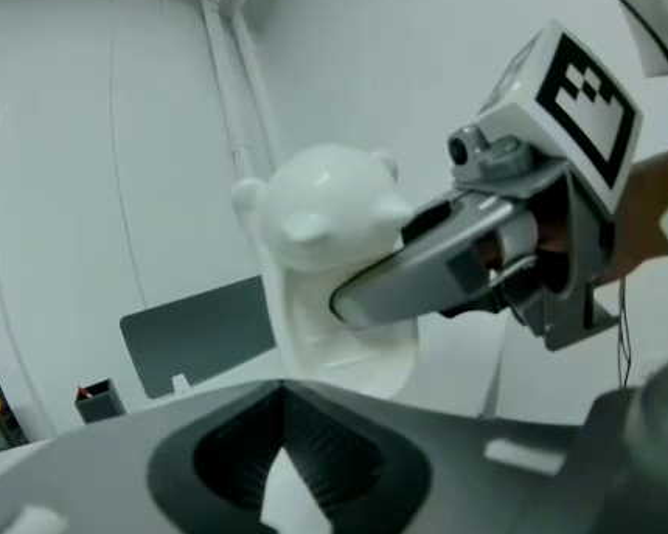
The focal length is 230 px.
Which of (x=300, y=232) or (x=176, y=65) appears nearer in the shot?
(x=300, y=232)

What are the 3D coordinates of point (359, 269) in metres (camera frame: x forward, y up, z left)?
(0.126, -0.001, -0.014)

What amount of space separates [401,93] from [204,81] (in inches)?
35.17

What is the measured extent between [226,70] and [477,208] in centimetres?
131.1

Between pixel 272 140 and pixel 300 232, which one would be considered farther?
pixel 272 140

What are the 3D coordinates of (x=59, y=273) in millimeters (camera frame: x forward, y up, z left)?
(386, -27, 780)

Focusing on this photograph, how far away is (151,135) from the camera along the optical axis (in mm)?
631

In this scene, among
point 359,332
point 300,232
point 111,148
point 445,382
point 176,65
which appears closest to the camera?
point 300,232

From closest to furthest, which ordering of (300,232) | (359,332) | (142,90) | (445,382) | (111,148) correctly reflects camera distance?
(300,232)
(359,332)
(445,382)
(111,148)
(142,90)

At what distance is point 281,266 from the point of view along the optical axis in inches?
4.35

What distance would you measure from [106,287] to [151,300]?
0.504ft

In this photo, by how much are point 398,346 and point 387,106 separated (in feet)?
3.35

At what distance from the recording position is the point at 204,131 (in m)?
0.81

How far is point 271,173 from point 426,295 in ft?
3.62

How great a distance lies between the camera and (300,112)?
1.01 meters

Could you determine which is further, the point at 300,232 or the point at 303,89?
the point at 303,89

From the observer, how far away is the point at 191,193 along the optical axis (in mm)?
755

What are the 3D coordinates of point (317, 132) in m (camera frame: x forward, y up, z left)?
(1.003, 0.622, 0.052)

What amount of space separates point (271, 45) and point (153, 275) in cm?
137.5

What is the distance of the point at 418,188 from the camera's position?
88.7 cm

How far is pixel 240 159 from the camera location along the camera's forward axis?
87.9 centimetres

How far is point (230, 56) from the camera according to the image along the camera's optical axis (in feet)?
3.05

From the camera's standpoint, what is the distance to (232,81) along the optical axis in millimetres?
861
